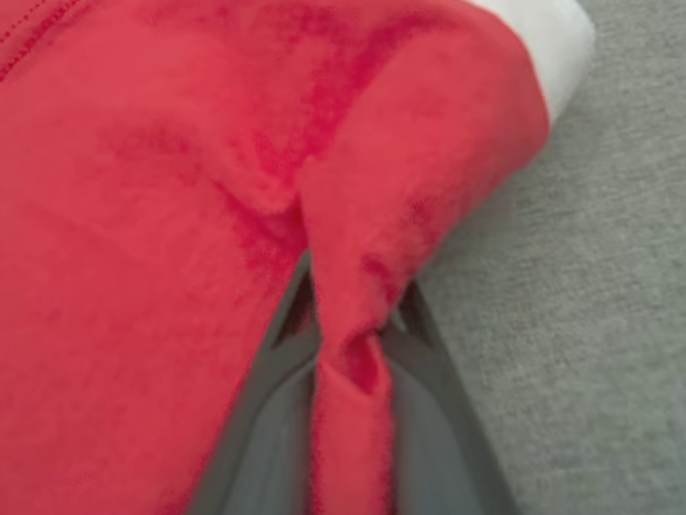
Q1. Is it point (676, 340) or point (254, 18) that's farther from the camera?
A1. point (254, 18)

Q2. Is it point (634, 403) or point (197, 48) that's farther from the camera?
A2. point (197, 48)

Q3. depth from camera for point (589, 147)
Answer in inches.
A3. 4.9

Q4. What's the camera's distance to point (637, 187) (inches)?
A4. 4.7

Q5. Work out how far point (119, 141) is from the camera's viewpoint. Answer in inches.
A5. 5.3

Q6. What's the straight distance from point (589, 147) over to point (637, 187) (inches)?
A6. 0.5

